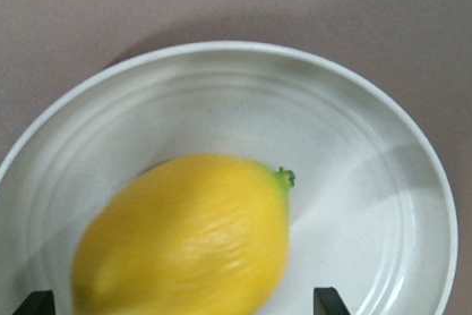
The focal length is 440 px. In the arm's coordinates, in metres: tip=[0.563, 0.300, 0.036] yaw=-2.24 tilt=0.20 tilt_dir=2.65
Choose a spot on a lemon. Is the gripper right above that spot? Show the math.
Lemon: at (185, 258)
Going straight down, the gripper lands at: (185, 295)
Error right in the picture: about 0.001 m
Error up in the picture: about 0.024 m
Picture right, in the arm's axes = (cos(yaw), sin(yaw)) = (cos(-2.24), sin(-2.24)) = (-0.620, -0.784)
Picture up, in the arm's axes = (-sin(yaw), cos(yaw)) = (0.784, -0.620)
Move = error right * picture right + error up * picture up = 0.001 * (-0.620, -0.784) + 0.024 * (0.784, -0.620) = (0.018, -0.016) m
Target = tip + move = (0.563, 0.300) + (0.018, -0.016) = (0.581, 0.284) m
Length of the move = sqrt(0.018^2 + (-0.016)^2) = 0.024 m
Lined up (within 0.02 m)? 0.024 >= 0.02, so no
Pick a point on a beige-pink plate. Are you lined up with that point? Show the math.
Beige-pink plate: at (359, 156)
Going straight down, the gripper lands at: (185, 295)
Error right in the picture: about 0.075 m
Error up in the picture: about 0.040 m
Picture right, in the arm's axes = (cos(yaw), sin(yaw)) = (cos(-2.24), sin(-2.24)) = (-0.620, -0.784)
Picture up, in the arm's axes = (-sin(yaw), cos(yaw)) = (0.784, -0.620)
Move = error right * picture right + error up * picture up = 0.075 * (-0.620, -0.784) + 0.040 * (0.784, -0.620) = (-0.015, -0.084) m
Target = tip + move = (0.563, 0.300) + (-0.015, -0.084) = (0.548, 0.216) m
Length of the move = sqrt((-0.015)^2 + (-0.084)^2) = 0.085 m
Lined up (within 0.02 m)? 0.085 >= 0.02, so no
